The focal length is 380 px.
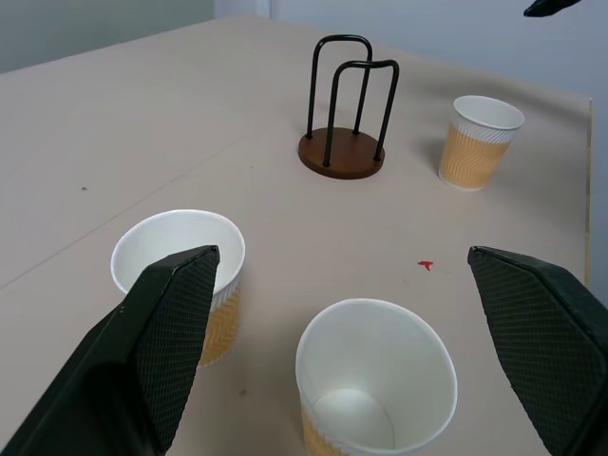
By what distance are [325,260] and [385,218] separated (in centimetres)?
8.5

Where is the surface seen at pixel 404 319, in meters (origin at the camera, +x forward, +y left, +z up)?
(0.189, -0.051, -0.046)

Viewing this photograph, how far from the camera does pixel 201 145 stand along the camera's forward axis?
0.444 metres

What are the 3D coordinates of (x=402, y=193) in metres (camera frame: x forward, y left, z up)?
(0.398, -0.104, 0.038)

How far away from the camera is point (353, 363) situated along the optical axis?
21.5 centimetres

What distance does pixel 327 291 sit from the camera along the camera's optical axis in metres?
0.298

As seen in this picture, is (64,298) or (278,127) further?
(278,127)

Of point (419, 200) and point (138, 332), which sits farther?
point (419, 200)

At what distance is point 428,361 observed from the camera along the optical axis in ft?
0.596

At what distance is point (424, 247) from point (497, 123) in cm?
16.5

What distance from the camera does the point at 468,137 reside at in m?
0.363

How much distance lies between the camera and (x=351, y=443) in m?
0.149

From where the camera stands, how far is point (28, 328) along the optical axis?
259 mm

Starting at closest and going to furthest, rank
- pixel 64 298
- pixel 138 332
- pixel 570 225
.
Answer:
pixel 138 332 < pixel 64 298 < pixel 570 225

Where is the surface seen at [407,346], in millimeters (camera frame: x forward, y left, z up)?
(193, -53, -60)

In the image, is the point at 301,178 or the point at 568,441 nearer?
the point at 568,441

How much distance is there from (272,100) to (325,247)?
11.81 inches

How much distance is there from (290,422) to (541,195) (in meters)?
0.361

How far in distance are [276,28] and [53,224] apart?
2.292ft

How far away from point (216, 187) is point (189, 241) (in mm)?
157

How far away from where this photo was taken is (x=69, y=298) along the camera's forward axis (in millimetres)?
279

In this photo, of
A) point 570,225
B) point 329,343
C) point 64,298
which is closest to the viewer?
point 329,343

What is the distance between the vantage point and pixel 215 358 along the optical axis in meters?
0.250
